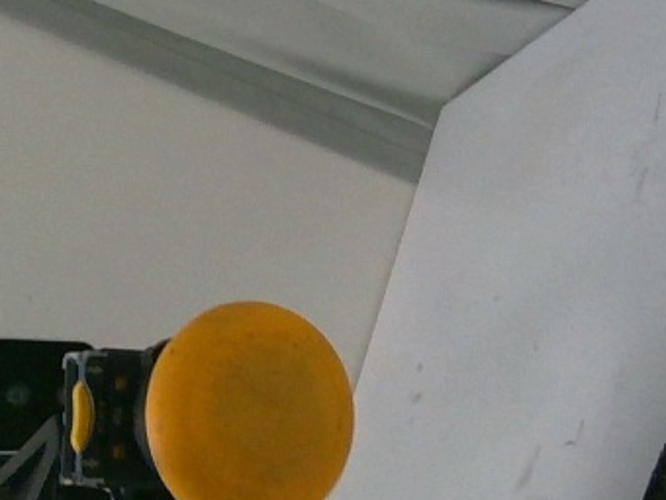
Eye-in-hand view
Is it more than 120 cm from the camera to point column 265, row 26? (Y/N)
N.
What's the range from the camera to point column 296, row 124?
0.87 m or so.
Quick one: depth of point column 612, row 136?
Depth: 0.55 m.
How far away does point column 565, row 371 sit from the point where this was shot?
Looks like 0.50 m.
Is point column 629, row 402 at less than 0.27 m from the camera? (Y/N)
N.
